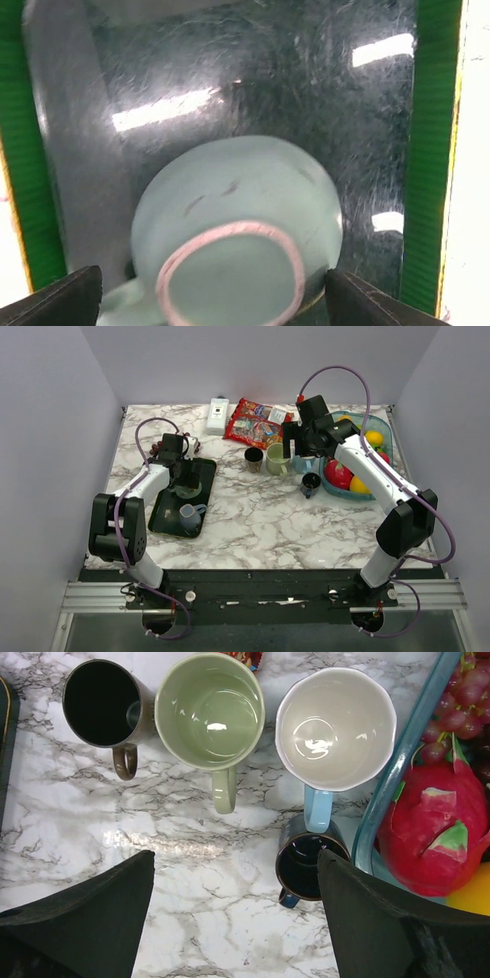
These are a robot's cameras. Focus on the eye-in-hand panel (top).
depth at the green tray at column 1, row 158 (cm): 16.9
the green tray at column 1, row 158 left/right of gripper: left
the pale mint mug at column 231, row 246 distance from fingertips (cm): 2.4
